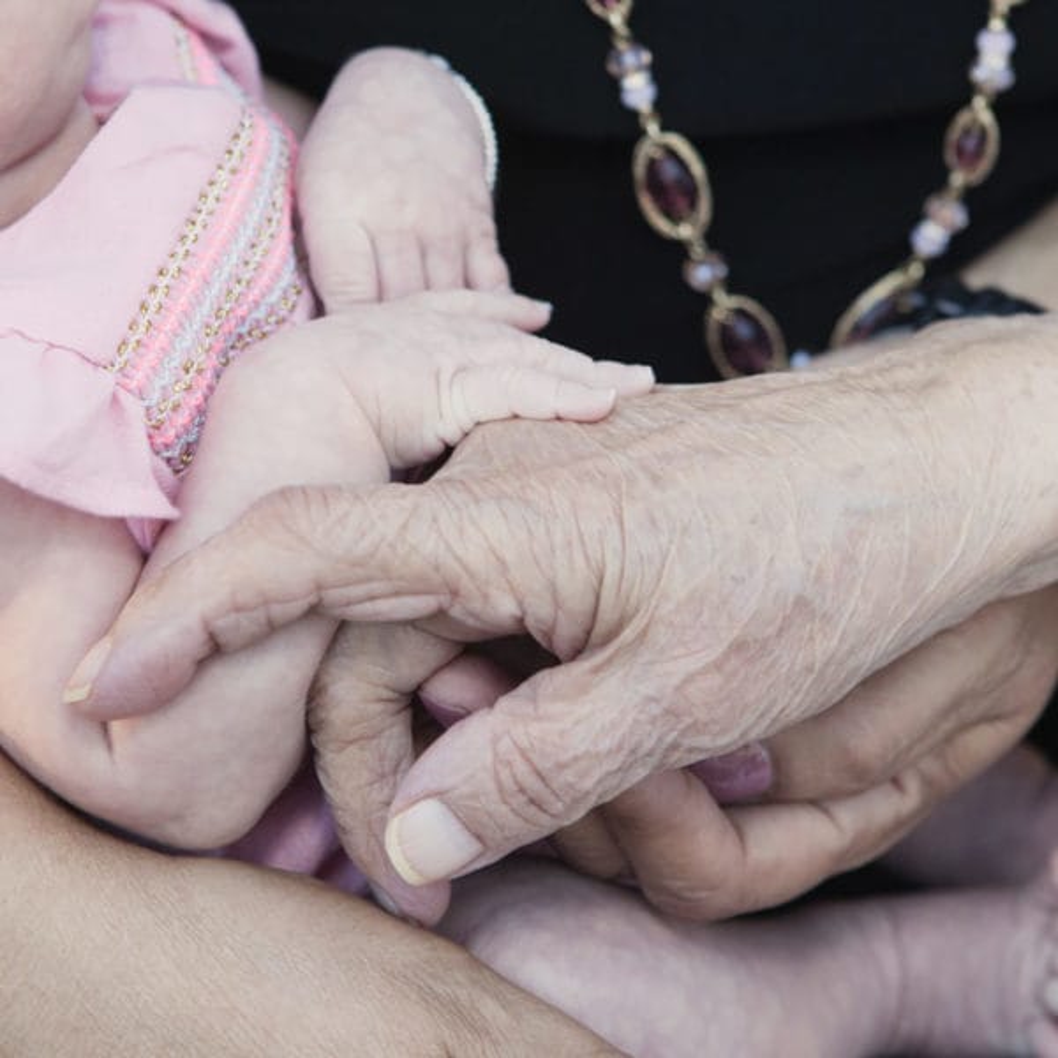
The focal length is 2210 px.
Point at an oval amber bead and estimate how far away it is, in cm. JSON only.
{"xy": [672, 186], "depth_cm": 42.9}
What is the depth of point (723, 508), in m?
0.335
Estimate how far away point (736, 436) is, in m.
0.346
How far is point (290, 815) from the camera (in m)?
0.373
